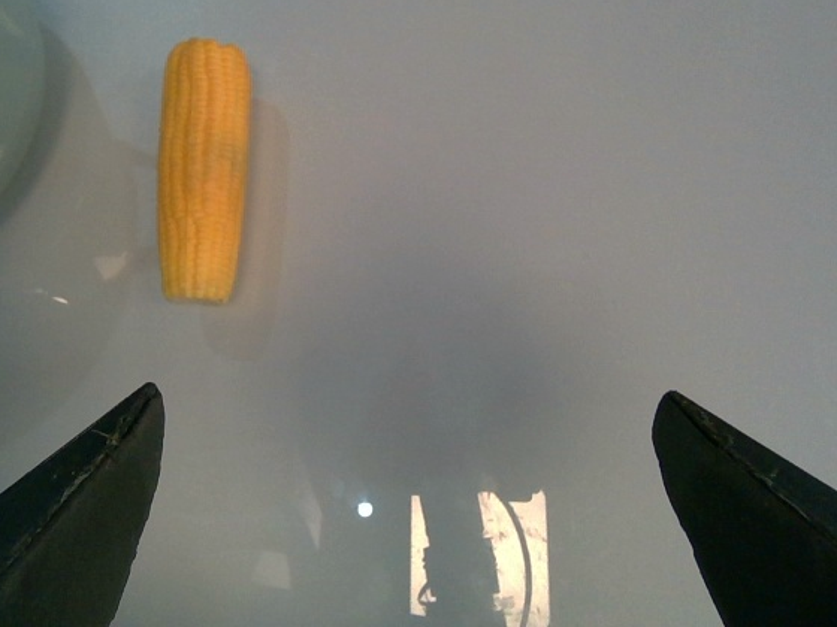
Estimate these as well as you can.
**tool tip to the corn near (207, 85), distance please
Report lengths in mm. No need to be exact. Don't use digits.**
two hundred seventy-six millimetres

